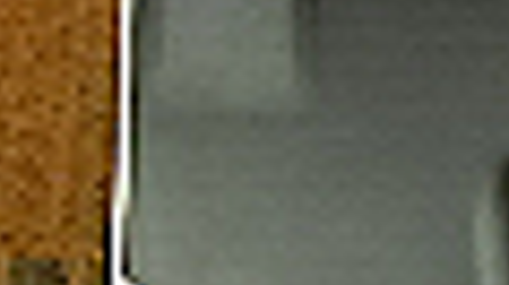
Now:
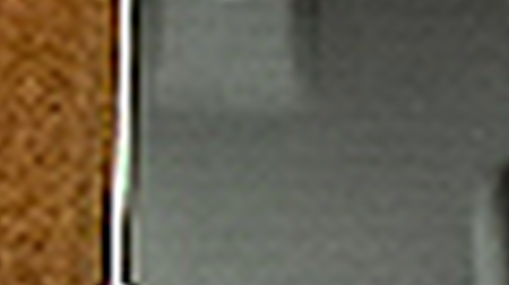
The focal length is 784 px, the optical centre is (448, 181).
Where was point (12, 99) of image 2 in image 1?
out of view
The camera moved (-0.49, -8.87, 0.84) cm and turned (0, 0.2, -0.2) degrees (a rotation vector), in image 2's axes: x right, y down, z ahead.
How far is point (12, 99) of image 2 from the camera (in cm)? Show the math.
In image 1: out of view, so can't triangulate
Depth by eye: about 66.2 cm
